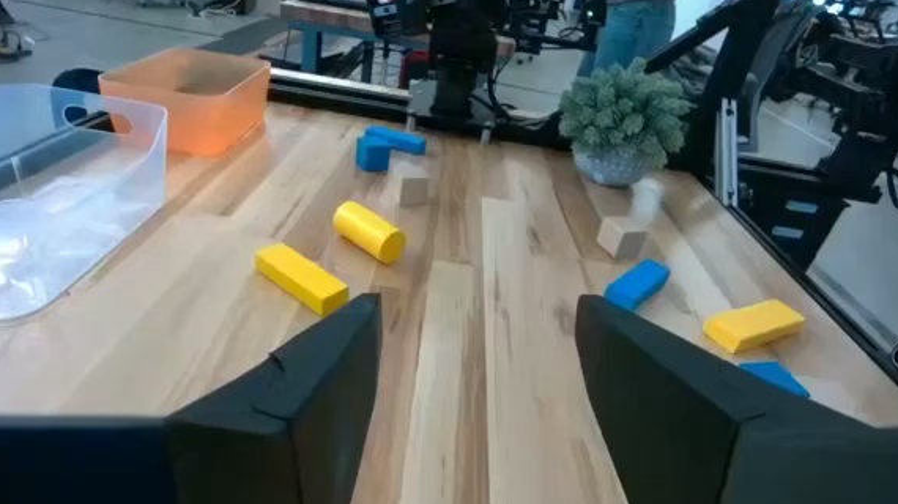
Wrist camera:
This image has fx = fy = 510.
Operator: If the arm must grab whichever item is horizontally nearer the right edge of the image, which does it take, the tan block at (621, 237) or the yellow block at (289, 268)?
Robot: The tan block
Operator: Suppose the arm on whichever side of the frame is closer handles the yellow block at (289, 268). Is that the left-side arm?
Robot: Yes
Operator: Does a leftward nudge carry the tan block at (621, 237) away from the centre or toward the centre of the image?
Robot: Toward the centre
